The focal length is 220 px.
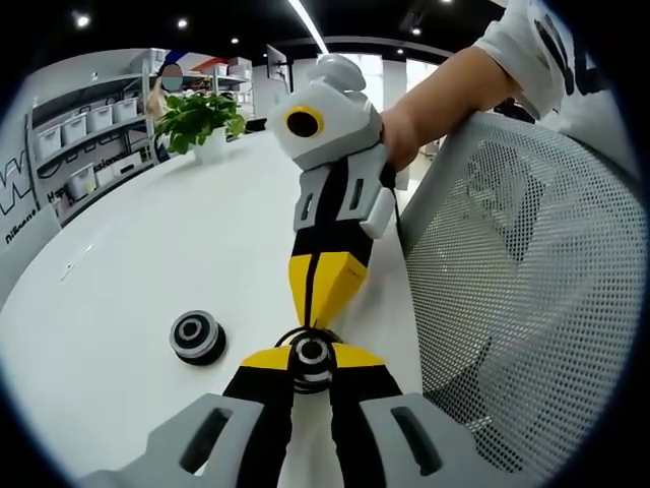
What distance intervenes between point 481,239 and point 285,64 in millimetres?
2300

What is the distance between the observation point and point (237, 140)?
45.97 inches

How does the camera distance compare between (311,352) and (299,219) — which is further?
(299,219)

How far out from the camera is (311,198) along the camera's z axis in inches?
6.69

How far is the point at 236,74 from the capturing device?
294.3cm

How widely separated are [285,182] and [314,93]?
0.32 metres

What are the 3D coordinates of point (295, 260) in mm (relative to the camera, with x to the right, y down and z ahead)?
(-18, 9, 146)

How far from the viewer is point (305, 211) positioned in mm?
165

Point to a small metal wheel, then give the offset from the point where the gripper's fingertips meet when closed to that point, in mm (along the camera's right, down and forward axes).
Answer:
[311, 355], offset (-10, 8, 6)

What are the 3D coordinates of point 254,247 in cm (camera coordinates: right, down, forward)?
(-7.8, 0.0, 24.4)

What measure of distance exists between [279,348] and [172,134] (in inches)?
33.01

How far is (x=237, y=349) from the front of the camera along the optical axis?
0.14 metres

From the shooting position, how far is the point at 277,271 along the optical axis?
21.0cm

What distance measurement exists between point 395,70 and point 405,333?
6.04m

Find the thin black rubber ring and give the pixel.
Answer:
(284,339)

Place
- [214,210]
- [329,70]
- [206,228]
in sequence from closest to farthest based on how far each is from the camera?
[329,70]
[206,228]
[214,210]

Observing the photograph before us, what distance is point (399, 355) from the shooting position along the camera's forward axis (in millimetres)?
135

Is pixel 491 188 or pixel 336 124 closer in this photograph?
pixel 336 124

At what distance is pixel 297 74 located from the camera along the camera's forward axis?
394.9 centimetres
